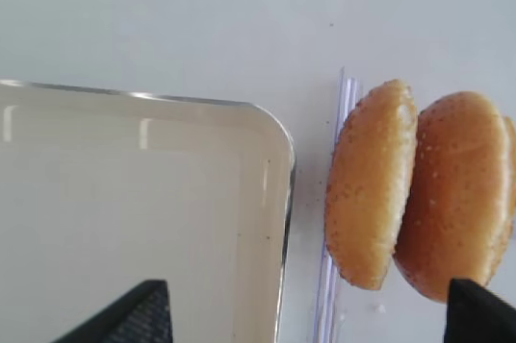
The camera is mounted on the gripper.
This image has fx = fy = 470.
how far apart the top bun at (369,183) and the tray at (129,187)
Use m. No need to be exact. Reply in plain English.
That's roughly 0.15 metres.

I need the length of the top bun at (369,183). Use m. No need to be exact. Reply in plain English.
Roughly 0.08 metres at its longest.

How much distance separates the camera from the top bun at (369,183) (m)? No need to be exact. Reply in plain English.
Roughly 0.17 metres from the viewpoint.

